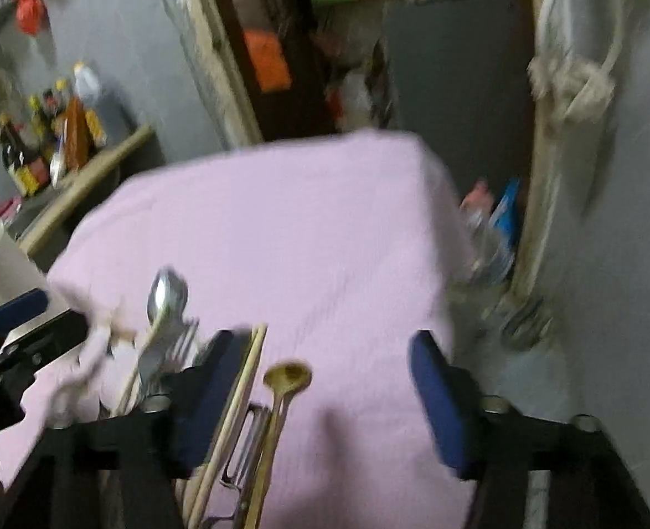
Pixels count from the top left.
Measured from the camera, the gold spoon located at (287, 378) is 0.188 m away.
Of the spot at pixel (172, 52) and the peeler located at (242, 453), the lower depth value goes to the peeler located at (242, 453).
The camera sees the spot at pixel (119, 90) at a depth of 0.669 m.
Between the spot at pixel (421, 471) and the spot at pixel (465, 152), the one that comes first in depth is the spot at pixel (421, 471).
